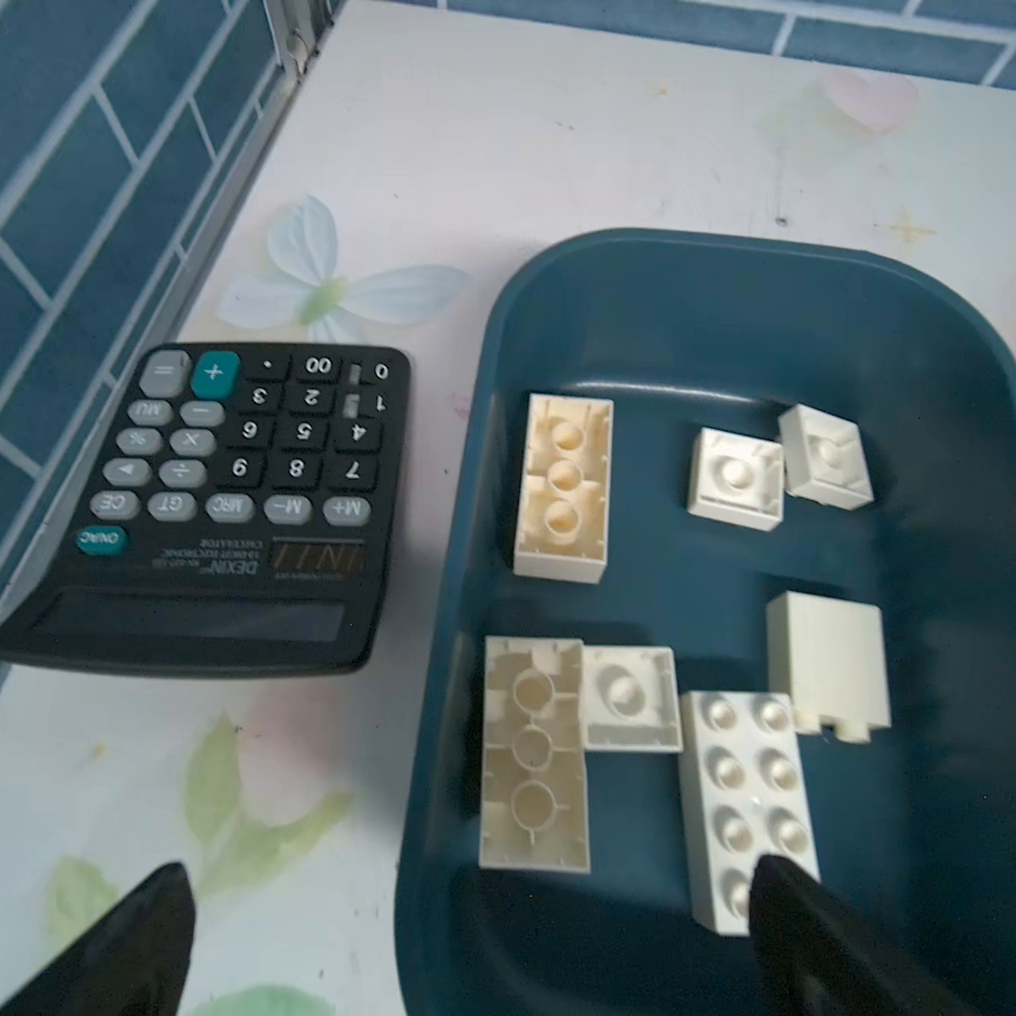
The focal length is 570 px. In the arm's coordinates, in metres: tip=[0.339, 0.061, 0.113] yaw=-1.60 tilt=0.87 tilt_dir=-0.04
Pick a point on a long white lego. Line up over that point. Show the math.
Long white lego: pixel (748, 793)
Where the gripper would land: (470, 836)
Offset right in the picture ≈ 0.085 m
Offset up in the picture ≈ 0.010 m
Picture right, in the arm's axes = (cos(yaw), sin(yaw)) = (cos(-1.60), sin(-1.60)) = (-0.029, -1.000)
Picture up, in the arm's axes = (-sin(yaw), cos(yaw)) = (1.000, -0.029)
Move = offset right × picture right + offset up × picture up = 0.085 × (-0.029, -1.000) + 0.010 × (1.000, -0.029) = (0.008, -0.085) m
Goal = tip + move = (0.339, 0.061) + (0.008, -0.085) = (0.347, -0.024) m
Length of the move = √(0.008² + (-0.085)²) = 0.085 m
Lined up before moving (within 0.02 m)? 0.085 ≥ 0.02, so no
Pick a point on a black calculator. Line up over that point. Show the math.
Black calculator: pixel (240, 502)
Where the gripper would land: (470, 836)
Offset right in the picture ≈ -0.082 m
Offset up in the picture ≈ 0.104 m
Picture right, in the arm's axes = (cos(yaw), sin(yaw)) = (cos(-1.60), sin(-1.60)) = (-0.029, -1.000)
Picture up, in the arm's axes = (-sin(yaw), cos(yaw)) = (1.000, -0.029)
Move = offset right × picture right + offset up × picture up = -0.082 × (-0.029, -1.000) + 0.104 × (1.000, -0.029) = (0.106, 0.079) m
Goal = tip + move = (0.339, 0.061) + (0.106, 0.079) = (0.445, 0.140) m
Length of the move = √(0.106² + 0.079²) = 0.132 m
Lined up before moving (within 0.02 m)? 0.132 ≥ 0.02, so no
